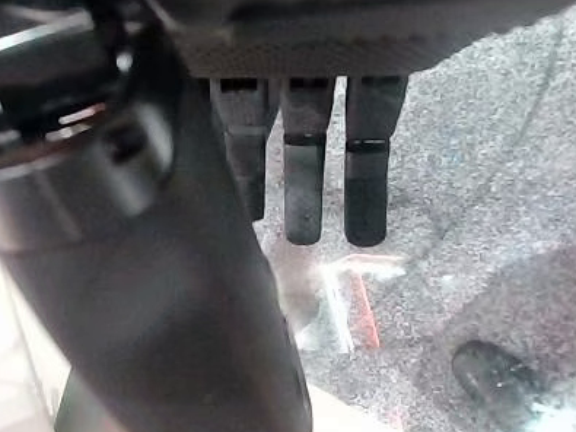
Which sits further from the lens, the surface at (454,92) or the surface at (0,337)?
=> The surface at (454,92).
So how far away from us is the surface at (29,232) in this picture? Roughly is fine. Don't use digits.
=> Six centimetres.
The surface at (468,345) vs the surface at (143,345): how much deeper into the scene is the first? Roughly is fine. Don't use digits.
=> Fifty-two centimetres.
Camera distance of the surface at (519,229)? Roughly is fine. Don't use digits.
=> Fifty-five centimetres.
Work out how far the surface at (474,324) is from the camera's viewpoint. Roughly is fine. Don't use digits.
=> Fifty-nine centimetres.
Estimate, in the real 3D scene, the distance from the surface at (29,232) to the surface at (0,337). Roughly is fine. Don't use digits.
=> Thirty-three centimetres.
